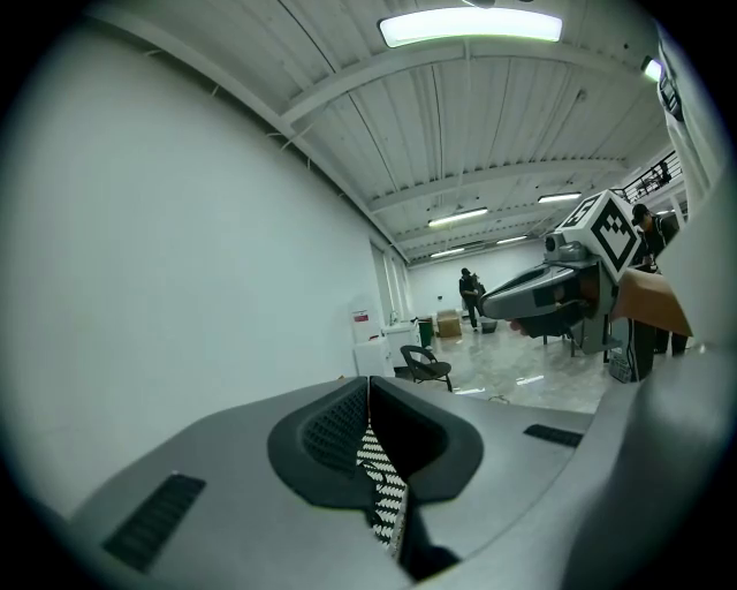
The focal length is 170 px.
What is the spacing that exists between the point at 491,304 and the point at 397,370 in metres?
3.214

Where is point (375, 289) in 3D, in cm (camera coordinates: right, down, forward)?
(12.1, -7.3, 307.2)

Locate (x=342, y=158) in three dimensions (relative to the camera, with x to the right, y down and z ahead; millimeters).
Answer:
(-346, -1767, 1924)

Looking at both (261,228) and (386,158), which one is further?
(386,158)

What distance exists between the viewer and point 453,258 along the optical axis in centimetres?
518.1

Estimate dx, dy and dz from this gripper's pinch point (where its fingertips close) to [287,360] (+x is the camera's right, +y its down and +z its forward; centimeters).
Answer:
(-55.3, 38.8, 94.9)

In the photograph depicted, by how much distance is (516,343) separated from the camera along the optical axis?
296.1cm

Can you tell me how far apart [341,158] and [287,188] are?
3.408 ft

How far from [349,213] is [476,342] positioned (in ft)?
12.926

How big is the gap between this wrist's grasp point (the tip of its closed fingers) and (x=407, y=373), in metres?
3.114

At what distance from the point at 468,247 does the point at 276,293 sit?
5514mm

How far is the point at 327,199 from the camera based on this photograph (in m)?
2.074

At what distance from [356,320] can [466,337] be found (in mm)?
3839

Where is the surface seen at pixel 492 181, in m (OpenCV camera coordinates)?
(2.159, -1.976, 2.369)

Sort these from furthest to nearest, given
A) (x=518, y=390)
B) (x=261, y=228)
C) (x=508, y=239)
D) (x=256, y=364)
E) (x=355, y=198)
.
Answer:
(x=508, y=239)
(x=355, y=198)
(x=518, y=390)
(x=261, y=228)
(x=256, y=364)

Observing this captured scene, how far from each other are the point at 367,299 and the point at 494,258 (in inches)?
201.88

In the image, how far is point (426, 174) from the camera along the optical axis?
8.064 feet

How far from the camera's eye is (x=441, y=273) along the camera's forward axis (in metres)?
5.283

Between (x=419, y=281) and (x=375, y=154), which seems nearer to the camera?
(x=375, y=154)

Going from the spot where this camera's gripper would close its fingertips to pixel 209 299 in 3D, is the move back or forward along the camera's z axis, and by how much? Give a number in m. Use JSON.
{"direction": "forward", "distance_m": 0.563}

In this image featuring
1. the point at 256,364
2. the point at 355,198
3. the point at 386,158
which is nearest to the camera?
the point at 256,364

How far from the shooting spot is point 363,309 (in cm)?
185.9

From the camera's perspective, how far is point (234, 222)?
0.860 metres

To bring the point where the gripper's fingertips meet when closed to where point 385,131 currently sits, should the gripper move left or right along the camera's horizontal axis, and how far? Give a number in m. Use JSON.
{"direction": "right", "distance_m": 0.179}

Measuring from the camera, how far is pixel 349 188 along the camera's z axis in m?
2.246

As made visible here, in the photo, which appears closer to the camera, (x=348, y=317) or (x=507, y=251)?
(x=348, y=317)

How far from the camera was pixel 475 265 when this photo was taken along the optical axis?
500.8cm
